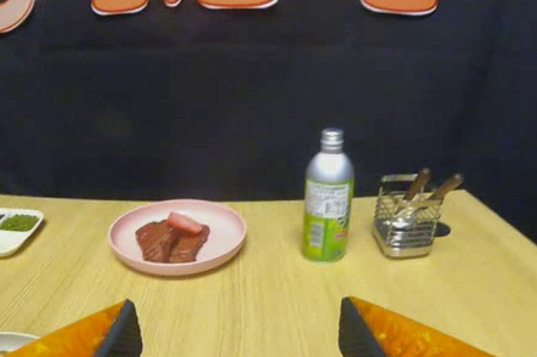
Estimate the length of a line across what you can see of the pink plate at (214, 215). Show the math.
Physical size ≈ 20.3 cm
Edges: (109, 237), (244, 237)
Apparent size = 244 − 109 = 135 px
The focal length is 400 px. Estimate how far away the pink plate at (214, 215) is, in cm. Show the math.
Depth = focal length × physical size ÷ apparent size = 400 × 20.3 ÷ 135 = 60.1 cm
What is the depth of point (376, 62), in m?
0.706
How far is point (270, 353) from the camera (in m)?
0.339
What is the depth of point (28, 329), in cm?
35.3
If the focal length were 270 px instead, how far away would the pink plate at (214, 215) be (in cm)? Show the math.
Depth = focal length × physical size ÷ apparent size = 270 × 20.3 ÷ 135 = 40.6 cm
